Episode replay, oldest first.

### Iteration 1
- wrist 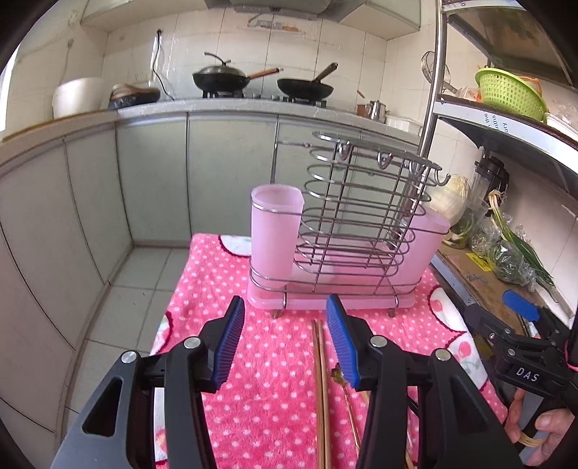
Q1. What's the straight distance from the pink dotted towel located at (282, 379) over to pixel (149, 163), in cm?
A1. 103.6


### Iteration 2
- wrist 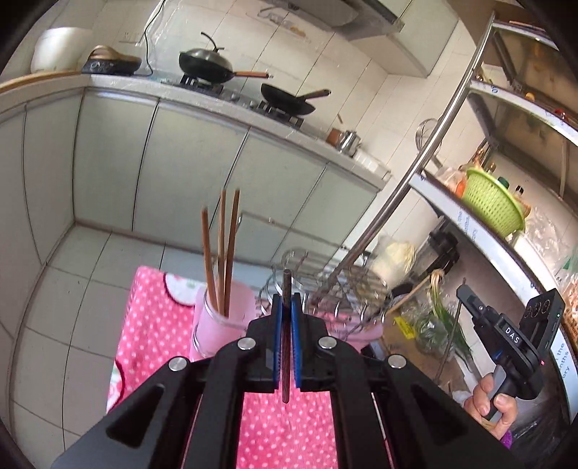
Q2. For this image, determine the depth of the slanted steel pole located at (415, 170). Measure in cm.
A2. 54.2

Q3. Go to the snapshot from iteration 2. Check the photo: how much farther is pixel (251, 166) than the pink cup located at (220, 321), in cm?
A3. 68.2


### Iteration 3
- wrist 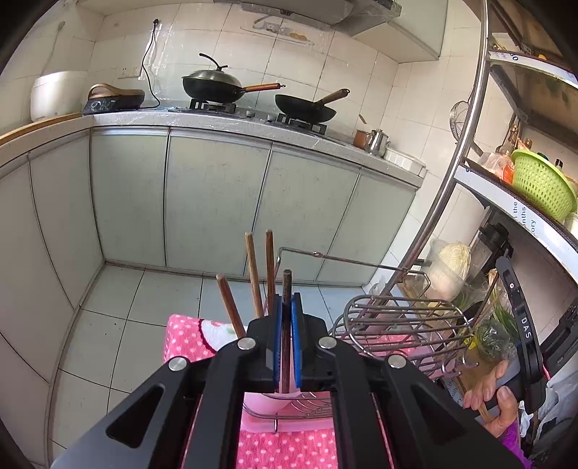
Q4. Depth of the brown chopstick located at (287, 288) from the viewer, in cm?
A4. 12.0

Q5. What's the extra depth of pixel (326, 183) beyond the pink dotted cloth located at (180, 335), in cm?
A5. 59.0

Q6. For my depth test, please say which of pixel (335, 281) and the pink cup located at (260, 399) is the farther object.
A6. pixel (335, 281)


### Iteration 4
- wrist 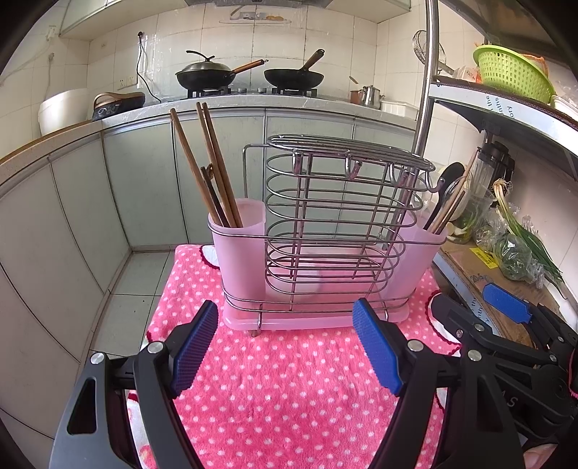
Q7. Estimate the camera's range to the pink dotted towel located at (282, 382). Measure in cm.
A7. 23.2

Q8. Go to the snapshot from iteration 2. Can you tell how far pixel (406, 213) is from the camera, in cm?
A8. 98.4

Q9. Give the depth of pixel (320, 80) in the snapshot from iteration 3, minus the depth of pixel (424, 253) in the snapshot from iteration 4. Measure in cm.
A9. 86.5

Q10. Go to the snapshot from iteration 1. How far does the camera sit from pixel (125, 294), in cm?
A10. 81.7

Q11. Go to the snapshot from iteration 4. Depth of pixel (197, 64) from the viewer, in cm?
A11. 77.2

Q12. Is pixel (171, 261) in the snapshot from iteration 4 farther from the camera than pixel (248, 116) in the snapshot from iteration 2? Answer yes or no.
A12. Yes

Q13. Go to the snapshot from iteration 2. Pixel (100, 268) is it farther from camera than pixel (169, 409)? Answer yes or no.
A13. Yes

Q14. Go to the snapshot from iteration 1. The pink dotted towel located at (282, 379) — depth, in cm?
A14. 22.8

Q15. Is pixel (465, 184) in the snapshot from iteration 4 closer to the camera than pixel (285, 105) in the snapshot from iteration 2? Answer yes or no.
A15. Yes

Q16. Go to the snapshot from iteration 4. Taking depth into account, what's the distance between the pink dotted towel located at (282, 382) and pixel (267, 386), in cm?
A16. 1.9

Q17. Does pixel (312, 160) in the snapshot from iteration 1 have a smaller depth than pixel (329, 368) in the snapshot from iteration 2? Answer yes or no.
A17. No

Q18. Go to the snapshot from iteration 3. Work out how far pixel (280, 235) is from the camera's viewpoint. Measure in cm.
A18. 101.5

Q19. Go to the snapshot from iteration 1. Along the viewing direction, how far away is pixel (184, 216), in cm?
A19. 103.7

